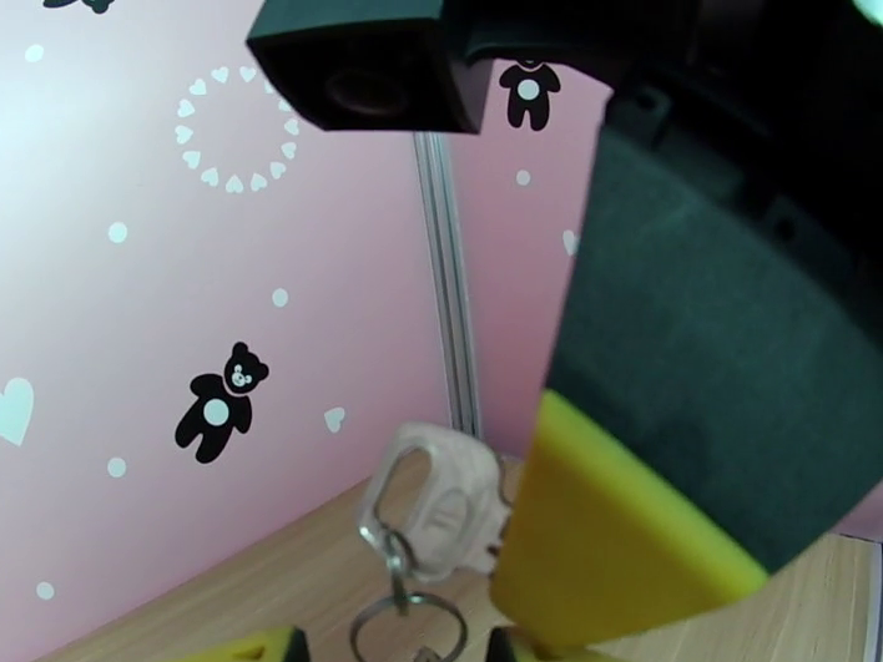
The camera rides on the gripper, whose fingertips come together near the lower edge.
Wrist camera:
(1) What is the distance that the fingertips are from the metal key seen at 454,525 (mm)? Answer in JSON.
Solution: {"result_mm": 28}
